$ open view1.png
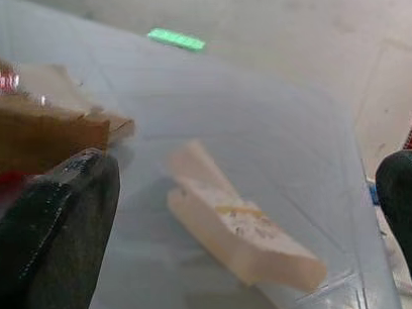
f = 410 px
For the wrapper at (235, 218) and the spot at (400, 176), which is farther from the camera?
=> The wrapper at (235, 218)
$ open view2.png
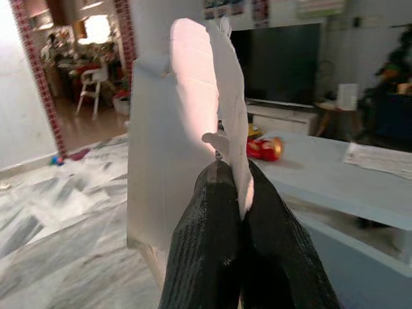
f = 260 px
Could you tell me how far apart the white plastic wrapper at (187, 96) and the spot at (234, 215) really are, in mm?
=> 76 millimeters
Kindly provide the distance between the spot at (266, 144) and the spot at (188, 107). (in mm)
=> 945 millimeters
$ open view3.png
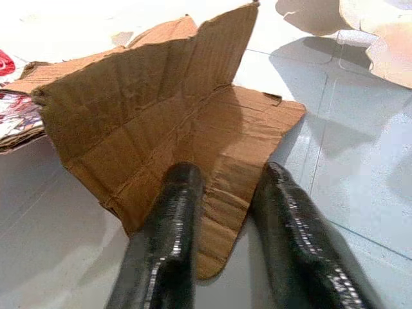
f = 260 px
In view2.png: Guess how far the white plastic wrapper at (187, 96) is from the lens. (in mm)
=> 123 millimeters
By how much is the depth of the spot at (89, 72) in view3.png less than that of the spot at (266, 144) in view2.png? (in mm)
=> 961 millimeters
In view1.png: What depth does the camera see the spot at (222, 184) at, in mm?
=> 293 millimeters
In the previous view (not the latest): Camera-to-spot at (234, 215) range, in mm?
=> 61 millimeters
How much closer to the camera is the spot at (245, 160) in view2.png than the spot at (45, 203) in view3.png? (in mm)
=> 34 millimeters
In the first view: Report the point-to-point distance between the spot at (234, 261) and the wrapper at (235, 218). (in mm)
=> 27 millimeters
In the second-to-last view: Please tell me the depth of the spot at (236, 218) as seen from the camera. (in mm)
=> 61 millimeters
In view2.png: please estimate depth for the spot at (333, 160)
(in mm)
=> 1025 millimeters
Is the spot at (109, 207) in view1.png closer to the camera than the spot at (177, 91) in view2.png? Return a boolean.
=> True
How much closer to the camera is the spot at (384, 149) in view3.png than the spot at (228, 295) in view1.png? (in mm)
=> 117 millimeters
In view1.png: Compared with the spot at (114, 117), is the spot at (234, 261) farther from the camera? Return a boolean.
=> False
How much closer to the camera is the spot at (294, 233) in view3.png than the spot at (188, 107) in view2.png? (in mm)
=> 57 millimeters
